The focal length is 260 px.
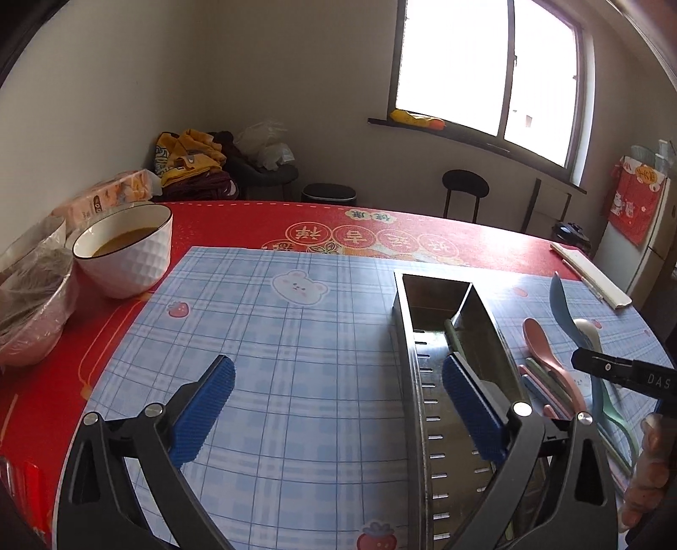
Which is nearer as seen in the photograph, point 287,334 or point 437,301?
point 287,334

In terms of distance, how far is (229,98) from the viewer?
2.957 ft

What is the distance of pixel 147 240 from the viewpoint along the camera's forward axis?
220 millimetres

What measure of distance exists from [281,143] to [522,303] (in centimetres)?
94.7

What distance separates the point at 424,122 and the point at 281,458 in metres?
1.261

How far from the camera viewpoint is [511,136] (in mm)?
1103

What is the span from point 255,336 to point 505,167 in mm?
1466

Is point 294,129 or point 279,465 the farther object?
point 294,129

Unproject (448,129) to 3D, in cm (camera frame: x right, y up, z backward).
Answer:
(53.4, 72.3, -100.6)

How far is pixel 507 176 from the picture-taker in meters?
1.112

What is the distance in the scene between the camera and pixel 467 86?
968 millimetres

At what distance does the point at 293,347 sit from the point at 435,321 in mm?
149

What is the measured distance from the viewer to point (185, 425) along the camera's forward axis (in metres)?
0.063

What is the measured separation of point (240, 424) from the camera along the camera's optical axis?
0.156m

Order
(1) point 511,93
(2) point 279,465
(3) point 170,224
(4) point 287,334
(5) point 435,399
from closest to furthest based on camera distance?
(2) point 279,465 → (5) point 435,399 → (4) point 287,334 → (3) point 170,224 → (1) point 511,93

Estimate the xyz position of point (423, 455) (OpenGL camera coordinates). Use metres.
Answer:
(0.047, -0.095, -0.113)

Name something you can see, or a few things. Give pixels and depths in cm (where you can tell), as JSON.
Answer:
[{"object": "tray", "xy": [406, 381]}, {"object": "green chopstick", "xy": [451, 334], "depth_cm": 24.1}, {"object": "blue checked mat", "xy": [275, 339], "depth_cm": 22.7}, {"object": "plastic-covered bowl", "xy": [30, 305]}]

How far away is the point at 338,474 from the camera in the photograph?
0.135 m
